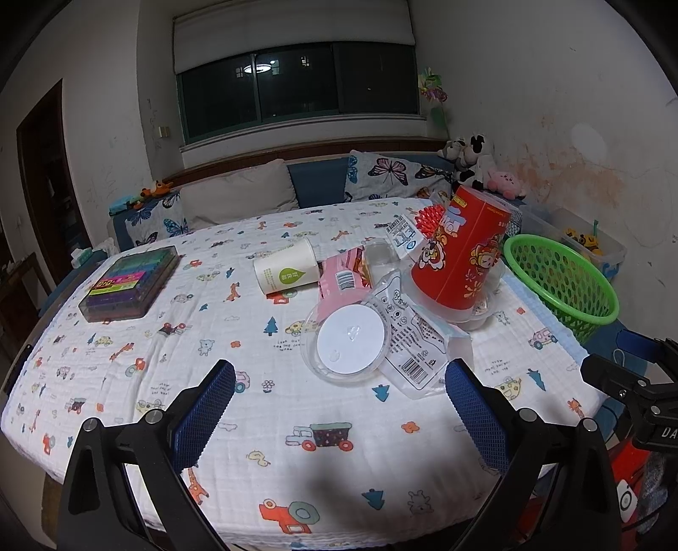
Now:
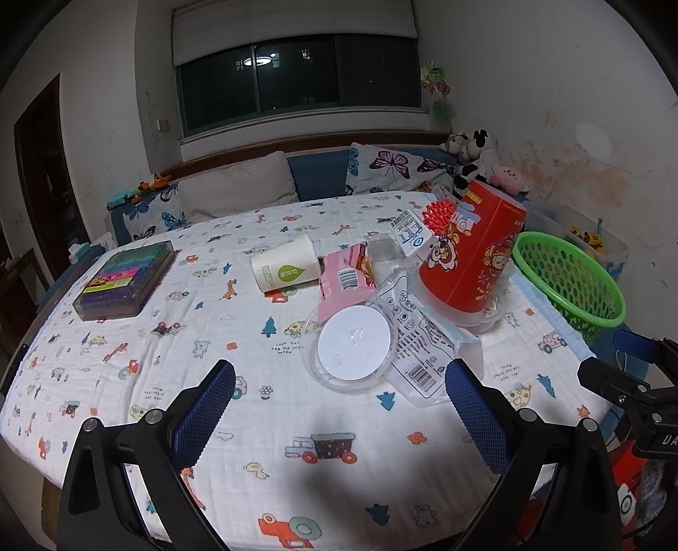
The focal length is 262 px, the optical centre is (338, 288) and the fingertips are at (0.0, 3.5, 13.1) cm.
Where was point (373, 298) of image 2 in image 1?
[369, 297]
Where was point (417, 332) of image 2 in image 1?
[409, 328]
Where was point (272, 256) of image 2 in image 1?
[273, 260]
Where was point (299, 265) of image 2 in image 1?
[299, 268]
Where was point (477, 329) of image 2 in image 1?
[468, 327]
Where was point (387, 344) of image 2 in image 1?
[381, 340]
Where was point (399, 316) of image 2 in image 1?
[392, 314]
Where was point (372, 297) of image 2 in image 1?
[368, 296]
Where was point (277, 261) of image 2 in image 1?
[278, 264]
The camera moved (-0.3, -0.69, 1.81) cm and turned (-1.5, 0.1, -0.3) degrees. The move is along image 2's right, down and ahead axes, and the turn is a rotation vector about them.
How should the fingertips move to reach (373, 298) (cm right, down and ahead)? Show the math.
Match in image 1: (369, 297)
Lens distortion: small
Corrected for the turn = (369, 297) rotated by (1.5, -0.1, 0.3) degrees = (368, 290)
Disparity in y = 290 − 298 = -8 px, too small to triangulate
Depth by eye ≈ 25.6 cm
Right of the camera = (x − centre x) × depth ÷ focal length = (373 − 338) × 25.6 ÷ 262 = 3.4 cm
Down from the camera = (y − centre y) × depth ÷ focal length = (298 − 288) × 25.6 ÷ 262 = 1.0 cm
Offset = (right, down, depth) − fingertips = (3.4, 1.0, 25.6) − (0.0, 3.5, 13.1) = (3.4, -2.5, 12.5) cm
If I closed now, would that point be between the fingertips? no
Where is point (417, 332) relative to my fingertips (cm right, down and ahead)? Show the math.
Match in image 1: (409, 328)
Lens distortion: small
Corrected for the turn = (409, 328) rotated by (1.5, -0.1, 0.3) degrees = (408, 321)
Disparity in y = 321 − 332 = -11 px
Pixels from centre = 321 − 288 = 33 px
Depth = (focal length × move down − pixels from centre × move ahead) ÷ disparity = (262 × (-0.69) − 33 × 1.81) ÷ (-11) = (-180.78 − 59.73) ÷ (-11) = -240.51 ÷ (-11) = 21.9 cm
Right of the camera ≈ 6.9 cm
Down from the camera ≈ 3.8 cm
Offset = (right, down, depth) − fingertips = (6.9, 3.8, 21.9) − (0.0, 3.5, 13.1) = (6.9, 0.3, 8.8) cm
If I closed now, would that point be between the fingertips? no
